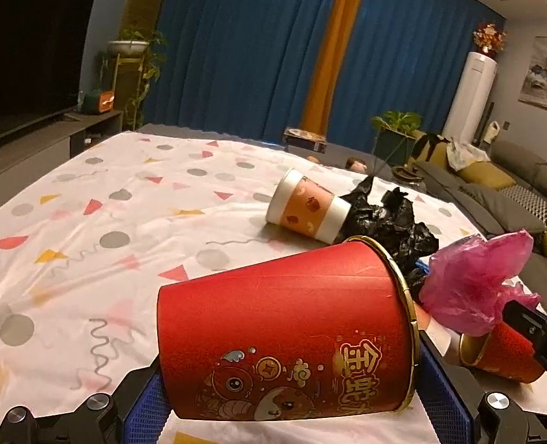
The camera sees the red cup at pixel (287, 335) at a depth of 0.09 m.
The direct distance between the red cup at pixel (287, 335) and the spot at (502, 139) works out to 3.49 m.
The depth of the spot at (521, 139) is 2.27 m.
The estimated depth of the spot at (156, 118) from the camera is 3.11 m.
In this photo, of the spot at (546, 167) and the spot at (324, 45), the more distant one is the spot at (324, 45).
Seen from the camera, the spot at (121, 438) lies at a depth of 0.06 m.
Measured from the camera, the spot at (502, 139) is 2.55 m away.
